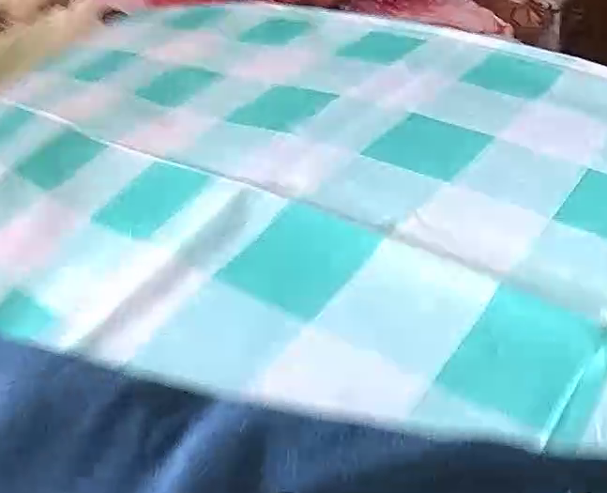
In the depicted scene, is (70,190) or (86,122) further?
(86,122)

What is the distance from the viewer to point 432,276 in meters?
0.243

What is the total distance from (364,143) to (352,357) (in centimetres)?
15.5

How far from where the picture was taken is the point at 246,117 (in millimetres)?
381

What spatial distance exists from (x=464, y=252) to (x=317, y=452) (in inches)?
4.75

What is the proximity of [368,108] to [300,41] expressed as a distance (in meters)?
0.148

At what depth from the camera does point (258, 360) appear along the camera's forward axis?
22.5cm

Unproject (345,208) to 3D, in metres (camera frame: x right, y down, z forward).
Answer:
(0.020, -0.019, 0.287)

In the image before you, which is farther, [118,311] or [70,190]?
[70,190]

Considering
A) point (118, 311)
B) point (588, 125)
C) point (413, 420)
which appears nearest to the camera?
point (413, 420)

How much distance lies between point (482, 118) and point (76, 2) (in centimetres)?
63.6

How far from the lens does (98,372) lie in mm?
226

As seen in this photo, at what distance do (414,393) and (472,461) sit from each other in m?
0.043

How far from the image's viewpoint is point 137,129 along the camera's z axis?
1.315ft

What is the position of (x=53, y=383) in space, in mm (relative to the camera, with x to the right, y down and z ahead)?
(-112, 53, 235)

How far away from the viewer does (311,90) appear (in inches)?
15.61

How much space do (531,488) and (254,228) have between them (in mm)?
183

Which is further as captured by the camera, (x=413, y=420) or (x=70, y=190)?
(x=70, y=190)

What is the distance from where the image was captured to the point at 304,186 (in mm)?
308

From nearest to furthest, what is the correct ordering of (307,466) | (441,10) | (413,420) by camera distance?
1. (307,466)
2. (413,420)
3. (441,10)

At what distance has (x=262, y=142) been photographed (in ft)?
1.155

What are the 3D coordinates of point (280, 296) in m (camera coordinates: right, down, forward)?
(-0.010, 0.021, 0.249)

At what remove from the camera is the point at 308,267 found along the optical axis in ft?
0.851
